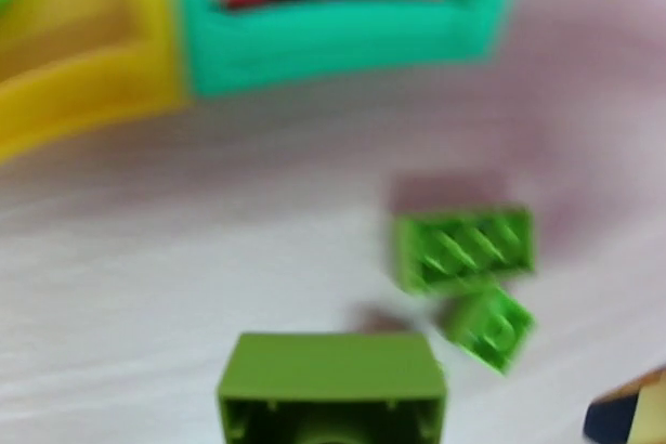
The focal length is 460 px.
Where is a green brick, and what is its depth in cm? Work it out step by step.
Location: (487, 325)
Opposite edges: (472, 354), (509, 295)
Size in pixels = √((509 - 472)² + (354 - 295)²) = 70 px
True size ≈ 3.1 cm
Depth = focal length × true size / size in pixels = 460 × 3.1 / 70 = 20.4 cm
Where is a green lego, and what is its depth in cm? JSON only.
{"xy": [331, 418], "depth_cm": 6.4}
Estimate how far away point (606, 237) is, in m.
0.234
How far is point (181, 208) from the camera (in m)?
0.173
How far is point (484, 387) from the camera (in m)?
0.220
